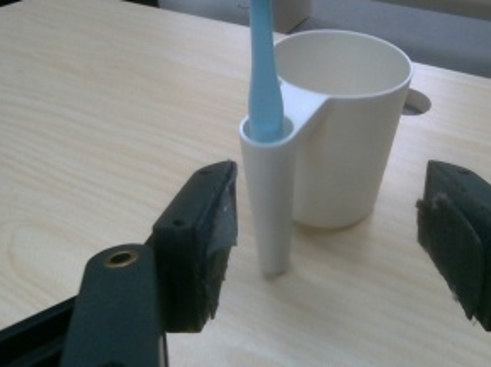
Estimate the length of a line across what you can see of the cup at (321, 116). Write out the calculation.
Real size: about 14.0 cm
Opposite edges: (275, 272), (347, 31)
Size in pixels = sqrt((347 - 275)^2 + (272 - 31)^2) = 252 px
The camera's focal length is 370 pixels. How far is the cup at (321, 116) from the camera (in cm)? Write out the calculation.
Distance from the camera = focal length * real size / size in pixels = 370 * 14.0 / 252 = 20.6 cm
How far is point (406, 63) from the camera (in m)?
0.186
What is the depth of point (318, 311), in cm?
18.9
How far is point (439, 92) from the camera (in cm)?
34.9
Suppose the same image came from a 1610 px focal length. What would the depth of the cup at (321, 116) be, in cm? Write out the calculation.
Distance from the camera = focal length * real size / size in pixels = 1610 * 14.0 / 252 = 89.4 cm
